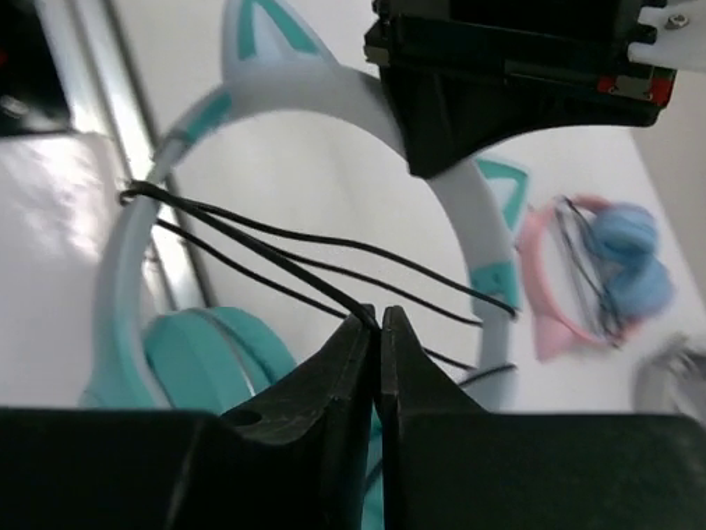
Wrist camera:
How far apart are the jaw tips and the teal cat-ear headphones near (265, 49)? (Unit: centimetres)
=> 12.6
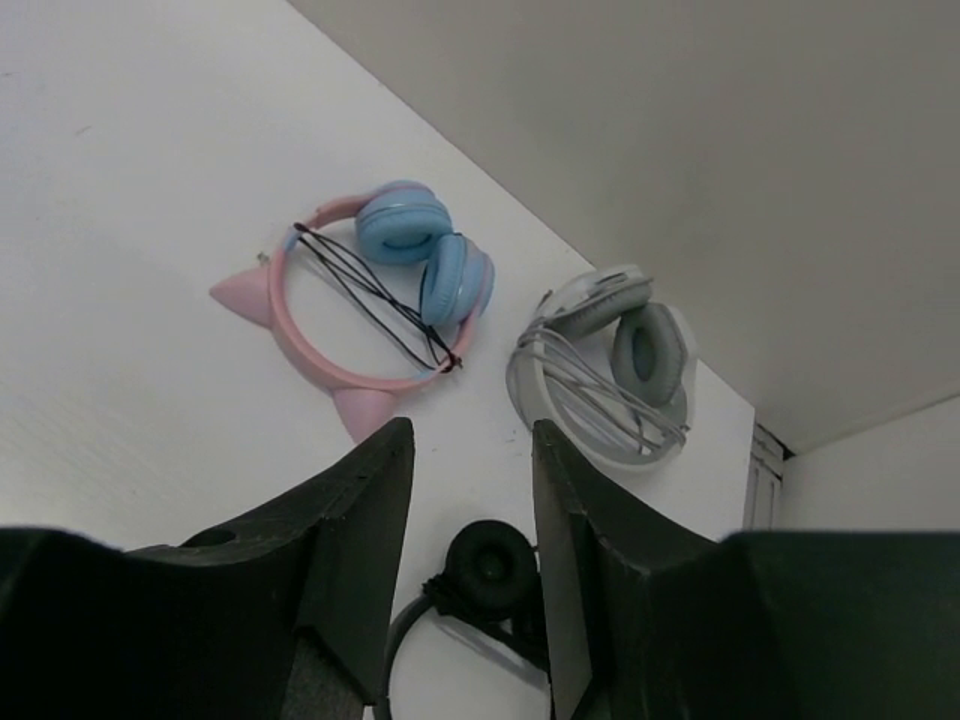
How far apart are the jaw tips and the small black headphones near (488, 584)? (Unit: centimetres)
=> 30.0
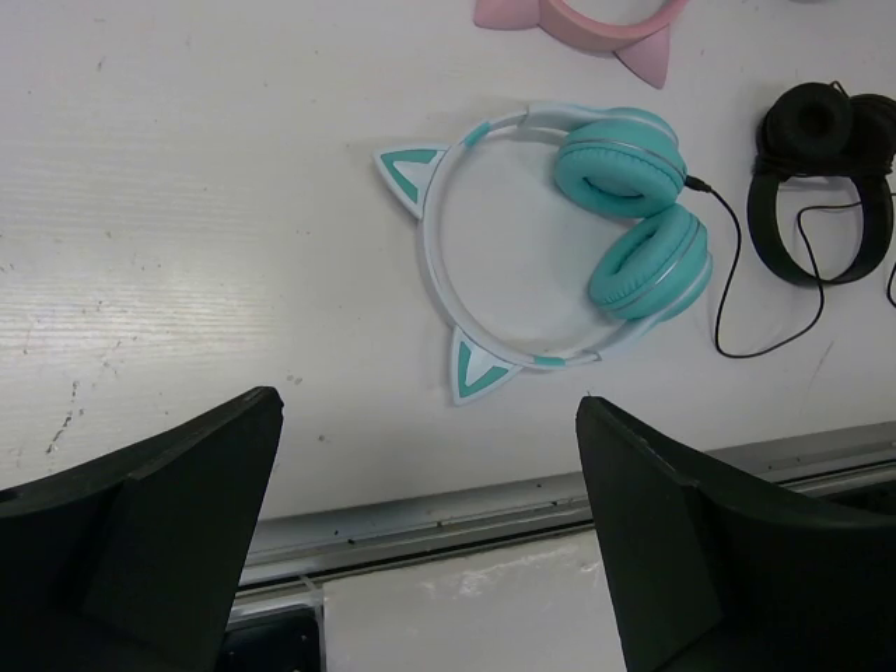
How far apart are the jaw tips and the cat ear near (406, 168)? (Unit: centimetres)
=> 23.7
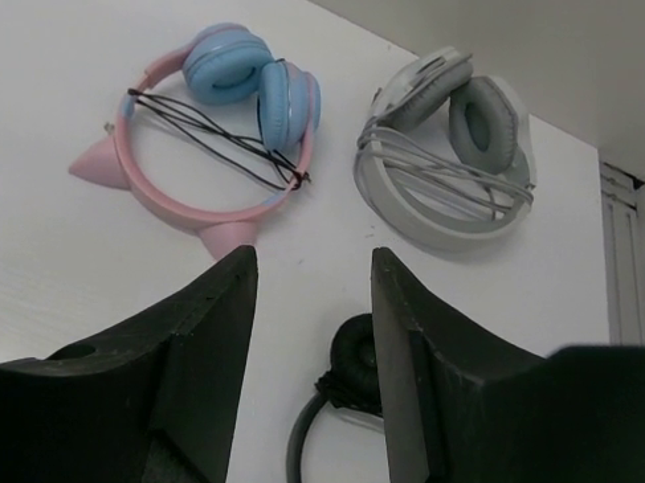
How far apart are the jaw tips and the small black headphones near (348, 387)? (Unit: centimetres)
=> 28.4
